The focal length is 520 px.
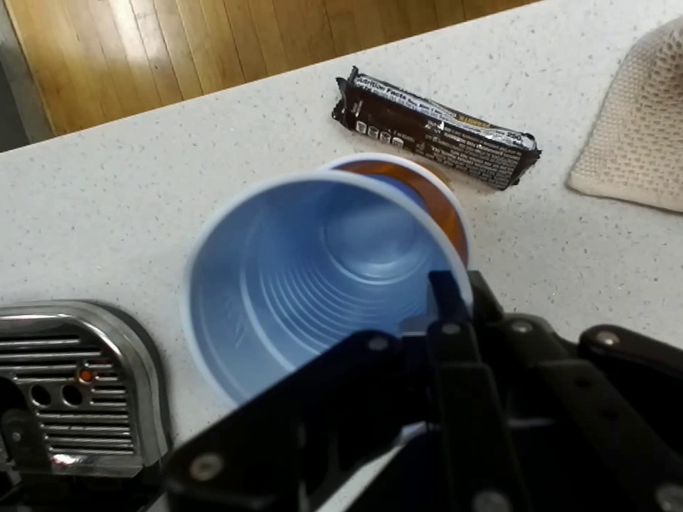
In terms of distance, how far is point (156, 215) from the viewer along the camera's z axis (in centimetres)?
40.4

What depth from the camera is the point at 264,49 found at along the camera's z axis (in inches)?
45.45

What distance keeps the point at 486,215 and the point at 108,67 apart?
1223 mm

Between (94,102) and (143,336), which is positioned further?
(94,102)

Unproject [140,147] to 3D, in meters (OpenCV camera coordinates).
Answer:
(-0.147, -0.080, 0.389)

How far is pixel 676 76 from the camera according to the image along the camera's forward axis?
273mm

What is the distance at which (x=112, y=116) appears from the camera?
4.346ft

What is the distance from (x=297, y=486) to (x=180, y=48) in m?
1.286

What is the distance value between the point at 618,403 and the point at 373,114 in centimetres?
25.4

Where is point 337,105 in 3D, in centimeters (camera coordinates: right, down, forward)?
(-0.2, -9.5, 33.0)

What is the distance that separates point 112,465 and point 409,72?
1.261 feet

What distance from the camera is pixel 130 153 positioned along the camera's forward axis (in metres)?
0.393

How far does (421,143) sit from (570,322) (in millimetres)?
156

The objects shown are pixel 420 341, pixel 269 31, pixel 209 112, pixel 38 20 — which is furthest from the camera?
pixel 38 20

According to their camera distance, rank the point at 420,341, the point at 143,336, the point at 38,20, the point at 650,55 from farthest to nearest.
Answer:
the point at 38,20 > the point at 143,336 > the point at 650,55 > the point at 420,341

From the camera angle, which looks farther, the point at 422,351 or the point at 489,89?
the point at 489,89

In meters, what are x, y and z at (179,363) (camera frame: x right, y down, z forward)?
(-0.134, 0.089, 0.440)

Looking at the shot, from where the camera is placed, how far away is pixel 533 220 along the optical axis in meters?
0.329

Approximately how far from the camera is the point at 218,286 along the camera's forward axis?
18.6 centimetres

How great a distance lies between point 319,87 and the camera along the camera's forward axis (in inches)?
13.40

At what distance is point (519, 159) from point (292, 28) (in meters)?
0.955

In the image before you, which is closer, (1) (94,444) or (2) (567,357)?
(2) (567,357)

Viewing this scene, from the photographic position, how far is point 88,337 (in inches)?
16.02
